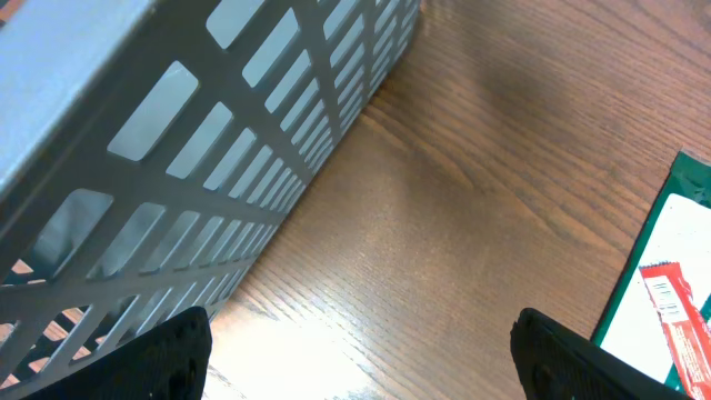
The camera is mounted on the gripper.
If the items were numbered upward starting from the bottom of the picture, which of the green packet near <674, 235> or the red sachet near <684, 327> gets the larger number? Answer: The green packet.
Gust hitting the red sachet near <684, 327> on its centre-facing side: would it move right or left in the photo? Answer: Right.
